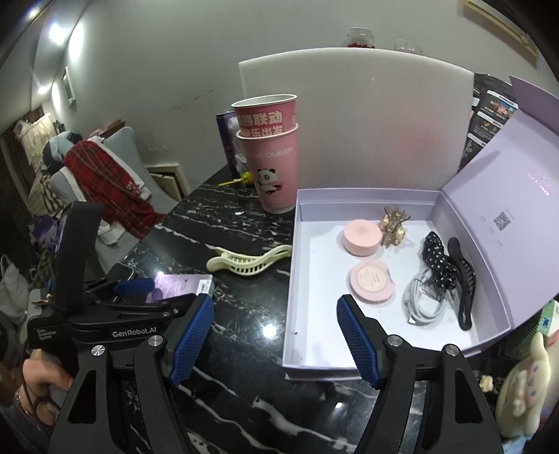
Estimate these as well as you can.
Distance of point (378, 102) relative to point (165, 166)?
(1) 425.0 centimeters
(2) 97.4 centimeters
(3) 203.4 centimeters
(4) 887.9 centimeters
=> (2)
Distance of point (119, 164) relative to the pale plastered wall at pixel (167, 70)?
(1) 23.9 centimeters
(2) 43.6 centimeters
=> (2)
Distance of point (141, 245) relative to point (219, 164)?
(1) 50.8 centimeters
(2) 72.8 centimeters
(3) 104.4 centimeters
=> (1)
